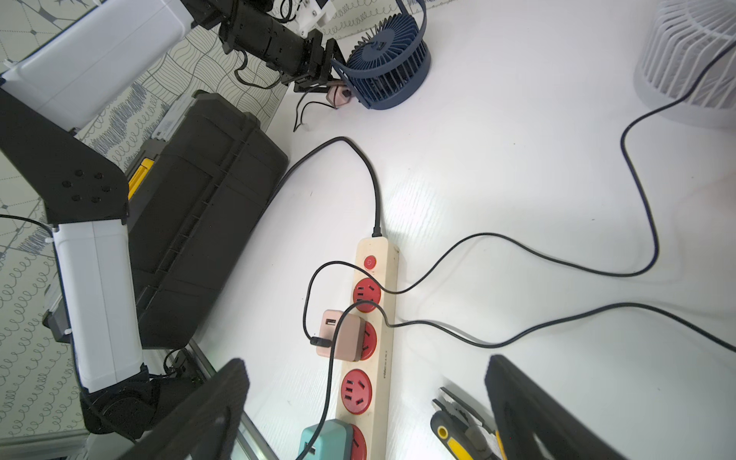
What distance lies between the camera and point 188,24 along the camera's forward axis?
0.321m

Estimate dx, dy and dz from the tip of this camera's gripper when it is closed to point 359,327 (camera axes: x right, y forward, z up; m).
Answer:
(-0.006, 0.180, -0.051)

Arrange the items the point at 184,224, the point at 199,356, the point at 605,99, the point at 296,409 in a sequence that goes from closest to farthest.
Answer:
the point at 605,99
the point at 296,409
the point at 184,224
the point at 199,356

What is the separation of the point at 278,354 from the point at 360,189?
26.1 centimetres

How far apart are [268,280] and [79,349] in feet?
0.737

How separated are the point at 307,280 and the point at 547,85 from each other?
15.74 inches

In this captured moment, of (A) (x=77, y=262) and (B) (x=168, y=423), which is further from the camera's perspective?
(A) (x=77, y=262)

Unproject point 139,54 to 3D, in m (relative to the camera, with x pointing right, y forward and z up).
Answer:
(-0.256, 0.292, 0.181)

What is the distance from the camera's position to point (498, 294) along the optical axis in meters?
0.257

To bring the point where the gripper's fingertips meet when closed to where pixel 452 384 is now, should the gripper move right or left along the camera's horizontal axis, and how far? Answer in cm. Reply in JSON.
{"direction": "right", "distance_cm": 8.4}

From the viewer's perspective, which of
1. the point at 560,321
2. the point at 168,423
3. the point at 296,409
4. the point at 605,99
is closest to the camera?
the point at 168,423

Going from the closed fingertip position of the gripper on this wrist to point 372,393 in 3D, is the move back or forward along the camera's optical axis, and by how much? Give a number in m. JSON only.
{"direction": "forward", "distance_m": 0.164}

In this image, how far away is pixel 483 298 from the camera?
26.2 centimetres

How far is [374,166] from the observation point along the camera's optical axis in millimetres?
415

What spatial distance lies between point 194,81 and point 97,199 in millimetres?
456

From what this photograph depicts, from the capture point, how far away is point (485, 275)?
0.269m

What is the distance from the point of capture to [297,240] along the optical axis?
17.63 inches

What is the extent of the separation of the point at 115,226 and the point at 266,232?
0.747 ft

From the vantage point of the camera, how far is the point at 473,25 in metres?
0.417

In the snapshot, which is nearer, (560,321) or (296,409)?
(560,321)

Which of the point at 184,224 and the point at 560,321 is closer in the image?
the point at 560,321

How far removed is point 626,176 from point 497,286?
0.148 meters

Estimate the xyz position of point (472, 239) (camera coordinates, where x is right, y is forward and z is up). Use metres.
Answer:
(0.122, 0.290, -0.014)

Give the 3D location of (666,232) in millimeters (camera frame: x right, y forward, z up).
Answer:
(246, 209, -6)

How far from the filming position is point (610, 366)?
0.198m

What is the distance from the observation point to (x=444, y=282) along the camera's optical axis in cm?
28.9

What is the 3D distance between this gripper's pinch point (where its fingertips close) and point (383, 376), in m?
0.204
